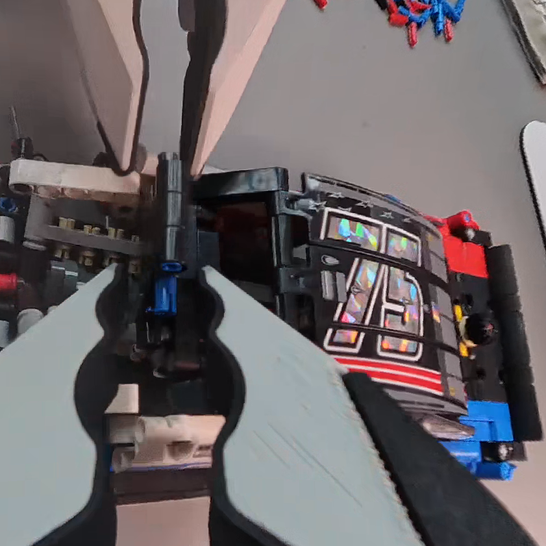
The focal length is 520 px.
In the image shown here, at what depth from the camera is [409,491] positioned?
0.251 feet

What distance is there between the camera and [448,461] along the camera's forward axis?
0.272ft

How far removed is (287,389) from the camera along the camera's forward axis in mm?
93

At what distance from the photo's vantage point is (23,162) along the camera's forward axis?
14.7 cm

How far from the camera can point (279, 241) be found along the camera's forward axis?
16.0 centimetres

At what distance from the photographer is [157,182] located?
0.437 feet

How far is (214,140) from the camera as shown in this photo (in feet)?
0.507

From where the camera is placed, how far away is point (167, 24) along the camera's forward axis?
0.252 metres
